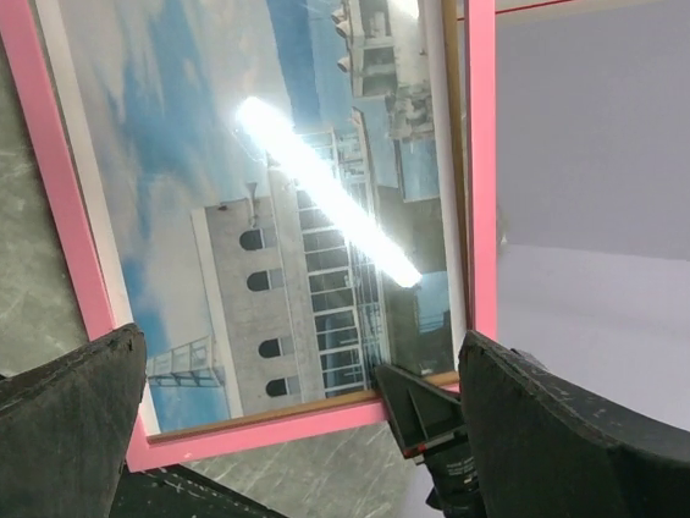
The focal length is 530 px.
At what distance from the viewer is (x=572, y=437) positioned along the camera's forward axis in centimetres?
8.2

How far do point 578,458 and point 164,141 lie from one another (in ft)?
1.224

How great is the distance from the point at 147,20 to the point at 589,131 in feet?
2.350

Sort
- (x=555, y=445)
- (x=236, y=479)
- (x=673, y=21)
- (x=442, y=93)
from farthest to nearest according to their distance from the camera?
(x=673, y=21)
(x=236, y=479)
(x=442, y=93)
(x=555, y=445)

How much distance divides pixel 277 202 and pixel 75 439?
0.322 m

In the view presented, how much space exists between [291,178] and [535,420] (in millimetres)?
338

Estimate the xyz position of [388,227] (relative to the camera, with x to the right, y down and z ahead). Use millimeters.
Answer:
(35, -25, 433)

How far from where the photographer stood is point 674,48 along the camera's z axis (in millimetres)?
690

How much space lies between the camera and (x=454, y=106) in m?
0.410

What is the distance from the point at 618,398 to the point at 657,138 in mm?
426

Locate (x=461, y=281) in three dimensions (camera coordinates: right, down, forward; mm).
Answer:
(98, 20, 454)

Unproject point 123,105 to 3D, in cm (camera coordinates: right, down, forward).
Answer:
(-16.1, -11.1, 37.9)

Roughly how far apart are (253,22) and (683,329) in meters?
0.894

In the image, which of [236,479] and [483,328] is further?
[236,479]

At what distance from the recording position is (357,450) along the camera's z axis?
30.04 inches

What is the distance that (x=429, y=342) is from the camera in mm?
466

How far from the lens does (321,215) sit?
42.2 cm

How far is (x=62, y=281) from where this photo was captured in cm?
38.9

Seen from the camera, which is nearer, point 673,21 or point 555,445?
point 555,445

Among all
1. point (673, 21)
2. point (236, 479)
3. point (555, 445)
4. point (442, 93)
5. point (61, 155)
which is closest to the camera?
point (555, 445)

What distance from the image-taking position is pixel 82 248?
15.16 inches

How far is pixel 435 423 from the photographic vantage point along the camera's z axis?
0.466 meters

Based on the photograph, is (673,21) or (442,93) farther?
(673,21)
